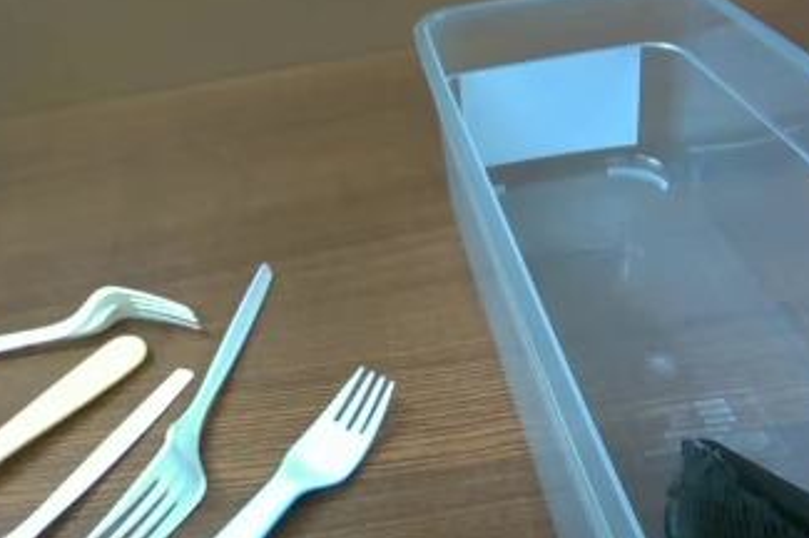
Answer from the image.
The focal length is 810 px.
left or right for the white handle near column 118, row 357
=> Left
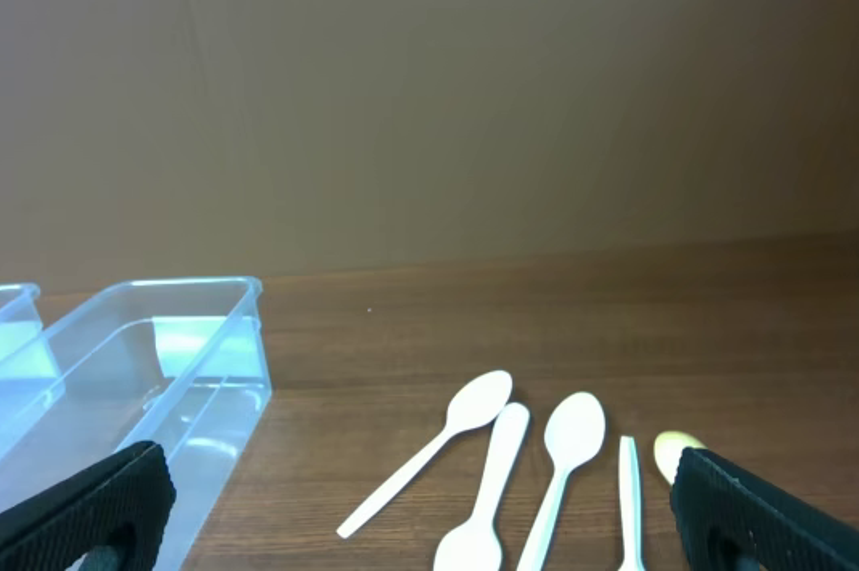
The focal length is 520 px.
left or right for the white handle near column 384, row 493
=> Left
